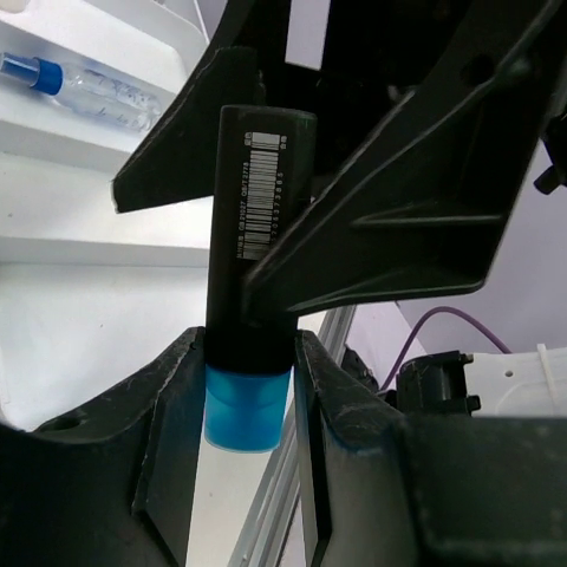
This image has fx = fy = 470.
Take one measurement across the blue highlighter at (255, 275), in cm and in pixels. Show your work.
Real span ≈ 9.9 cm
Edge pixels: (241, 451), (269, 108)
Span in pixels = √((269 - 241)² + (451 - 108)²) = 344 px
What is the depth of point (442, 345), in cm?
77.0
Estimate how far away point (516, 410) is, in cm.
38.7
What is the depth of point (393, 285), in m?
0.138
